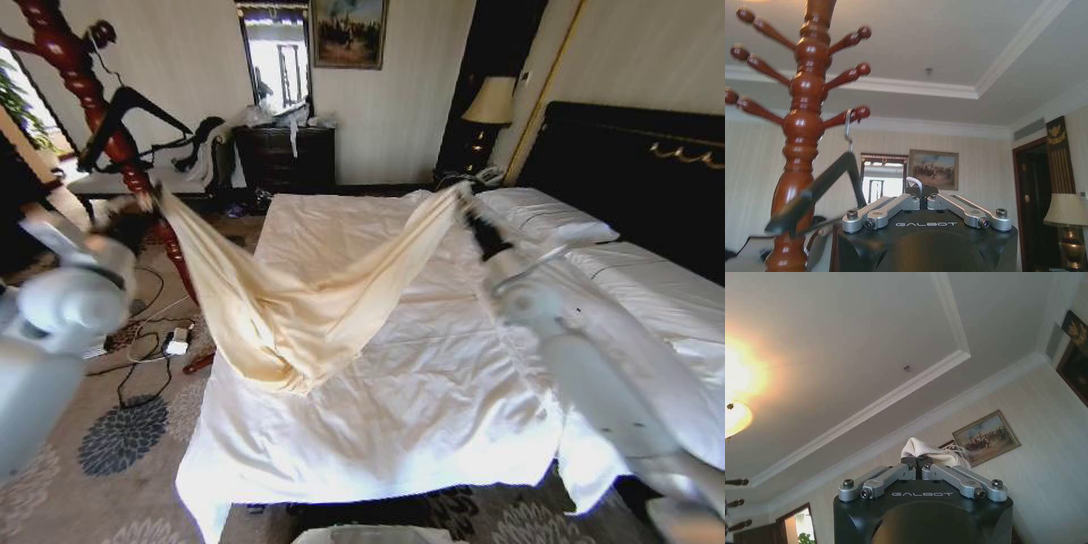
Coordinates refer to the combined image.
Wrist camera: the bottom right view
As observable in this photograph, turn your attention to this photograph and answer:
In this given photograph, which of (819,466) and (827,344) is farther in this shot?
(819,466)

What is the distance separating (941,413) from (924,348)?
1.527 meters

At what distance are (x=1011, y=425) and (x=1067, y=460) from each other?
80.1 cm

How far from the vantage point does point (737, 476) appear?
11.108ft

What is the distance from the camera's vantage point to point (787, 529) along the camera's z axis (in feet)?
14.919

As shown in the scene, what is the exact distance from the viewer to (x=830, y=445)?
3.407 metres

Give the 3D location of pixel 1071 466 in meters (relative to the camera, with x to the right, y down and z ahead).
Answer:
(2.178, 0.730, 2.862)

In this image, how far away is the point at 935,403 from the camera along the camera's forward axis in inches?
140.50

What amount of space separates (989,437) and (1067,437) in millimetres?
991

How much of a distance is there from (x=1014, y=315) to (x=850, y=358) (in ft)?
5.957

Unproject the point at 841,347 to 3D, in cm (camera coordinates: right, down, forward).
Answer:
(-56.5, -57.1, 200.5)

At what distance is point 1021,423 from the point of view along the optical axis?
127.02 inches

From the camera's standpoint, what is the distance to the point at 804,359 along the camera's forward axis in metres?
1.971

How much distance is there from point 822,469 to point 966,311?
12.017 feet

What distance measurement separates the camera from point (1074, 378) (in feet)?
9.798

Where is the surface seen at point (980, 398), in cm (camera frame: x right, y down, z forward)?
(122.9, -19.2, 356.1)

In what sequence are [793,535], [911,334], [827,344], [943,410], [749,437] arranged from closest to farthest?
[827,344] → [911,334] → [749,437] → [943,410] → [793,535]

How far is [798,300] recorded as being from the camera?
1507 millimetres

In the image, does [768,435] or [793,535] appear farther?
[793,535]

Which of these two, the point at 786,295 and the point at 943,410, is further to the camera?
the point at 943,410

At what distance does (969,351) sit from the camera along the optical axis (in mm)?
2672

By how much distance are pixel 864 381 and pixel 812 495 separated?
3.064 metres

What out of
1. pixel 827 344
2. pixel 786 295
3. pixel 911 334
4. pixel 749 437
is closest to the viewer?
pixel 786 295
